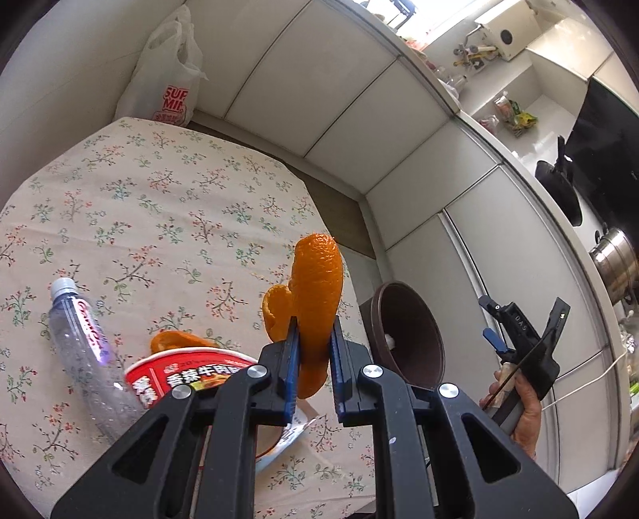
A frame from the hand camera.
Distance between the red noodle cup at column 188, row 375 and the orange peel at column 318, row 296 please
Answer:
Around 141 millimeters.
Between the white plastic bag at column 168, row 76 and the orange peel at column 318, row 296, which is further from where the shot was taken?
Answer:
The white plastic bag, I'd say.
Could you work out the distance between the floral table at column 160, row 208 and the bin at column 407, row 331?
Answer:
About 601 millimeters.
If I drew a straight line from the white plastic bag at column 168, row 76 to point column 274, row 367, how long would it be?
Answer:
Roughly 834 millimeters in a straight line.
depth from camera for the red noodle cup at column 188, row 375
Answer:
Roughly 162 millimeters from the viewpoint.
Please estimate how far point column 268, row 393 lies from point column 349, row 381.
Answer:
Best guess: 26 millimeters.
